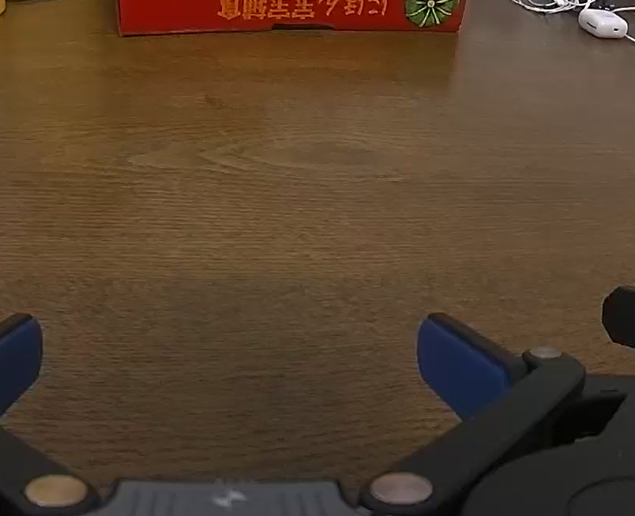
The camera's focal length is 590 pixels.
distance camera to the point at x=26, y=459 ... 6.4 cm.
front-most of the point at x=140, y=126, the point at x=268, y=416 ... The point at x=268, y=416.
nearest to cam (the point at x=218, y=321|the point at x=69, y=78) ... The point at x=218, y=321.
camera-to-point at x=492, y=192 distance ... 33.5 cm.
